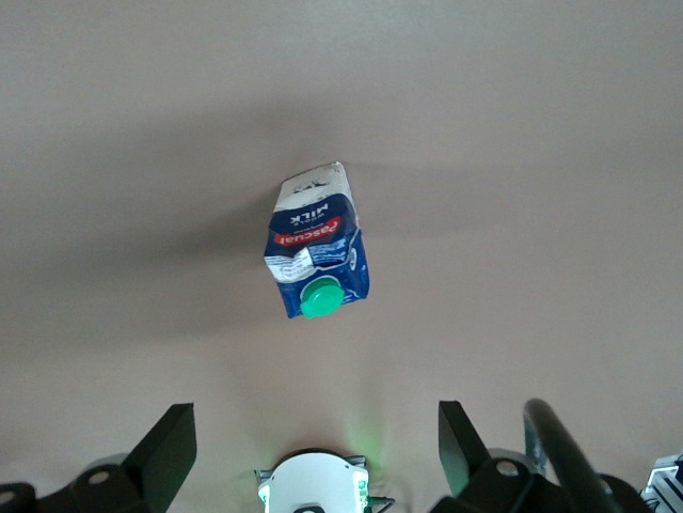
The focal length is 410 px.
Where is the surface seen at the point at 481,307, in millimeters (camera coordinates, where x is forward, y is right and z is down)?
(579, 193, 69)

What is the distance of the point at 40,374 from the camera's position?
1.874 ft

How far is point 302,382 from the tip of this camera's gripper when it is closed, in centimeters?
46.9

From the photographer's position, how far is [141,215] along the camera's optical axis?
484 millimetres

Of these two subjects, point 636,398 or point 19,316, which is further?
point 636,398

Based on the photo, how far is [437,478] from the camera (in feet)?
2.410

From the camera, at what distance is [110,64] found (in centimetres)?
41.3

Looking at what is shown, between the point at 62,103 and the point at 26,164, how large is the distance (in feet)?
0.275

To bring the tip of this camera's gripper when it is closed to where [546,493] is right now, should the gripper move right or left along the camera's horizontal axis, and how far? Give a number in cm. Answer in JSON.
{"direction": "right", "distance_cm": 6.1}

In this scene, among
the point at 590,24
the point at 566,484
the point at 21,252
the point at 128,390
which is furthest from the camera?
the point at 128,390

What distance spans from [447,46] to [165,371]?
550 mm

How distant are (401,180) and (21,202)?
0.437 m

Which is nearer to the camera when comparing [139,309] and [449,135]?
[449,135]

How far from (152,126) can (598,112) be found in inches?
19.74

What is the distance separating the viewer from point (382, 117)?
45.6 cm

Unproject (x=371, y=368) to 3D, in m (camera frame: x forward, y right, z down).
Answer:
(0.612, 0.041, 0.163)

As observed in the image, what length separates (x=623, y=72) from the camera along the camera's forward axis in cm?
45.4

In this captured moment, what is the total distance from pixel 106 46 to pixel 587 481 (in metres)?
0.501

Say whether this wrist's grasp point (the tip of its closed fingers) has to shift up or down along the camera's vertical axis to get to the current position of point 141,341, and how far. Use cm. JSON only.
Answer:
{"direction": "down", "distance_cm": 5.4}

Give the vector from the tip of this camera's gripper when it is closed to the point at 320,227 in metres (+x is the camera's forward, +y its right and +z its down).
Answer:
(0.172, -0.008, -0.085)

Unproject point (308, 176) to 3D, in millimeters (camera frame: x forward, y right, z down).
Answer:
(447, -38, -88)

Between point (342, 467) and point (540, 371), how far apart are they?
353 millimetres

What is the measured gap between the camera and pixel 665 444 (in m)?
0.742

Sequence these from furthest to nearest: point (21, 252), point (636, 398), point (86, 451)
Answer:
point (636, 398), point (86, 451), point (21, 252)

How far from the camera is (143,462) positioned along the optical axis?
0.113 meters

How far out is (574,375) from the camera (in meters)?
0.650

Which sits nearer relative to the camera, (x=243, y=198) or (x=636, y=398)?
(x=243, y=198)
